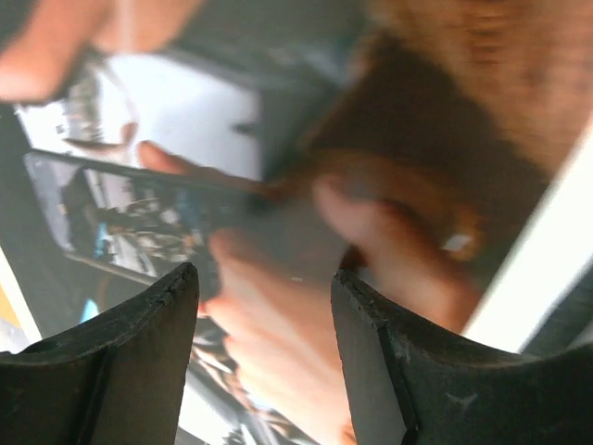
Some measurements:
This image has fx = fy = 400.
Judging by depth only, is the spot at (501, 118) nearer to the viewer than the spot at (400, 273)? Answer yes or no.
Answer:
Yes.
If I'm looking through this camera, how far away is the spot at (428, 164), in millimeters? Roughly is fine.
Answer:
The camera depth at the spot at (428, 164) is 118 millimetres.
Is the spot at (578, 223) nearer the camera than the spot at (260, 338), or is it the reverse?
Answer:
Of the spot at (578, 223) and the spot at (260, 338), the camera is closer to the spot at (578, 223).
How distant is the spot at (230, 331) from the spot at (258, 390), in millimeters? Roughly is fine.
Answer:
The vector from the spot at (258, 390) to the spot at (230, 331) has a length of 51 millimetres.
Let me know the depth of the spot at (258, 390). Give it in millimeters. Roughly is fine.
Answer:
The camera is separated from the spot at (258, 390) by 233 millimetres.
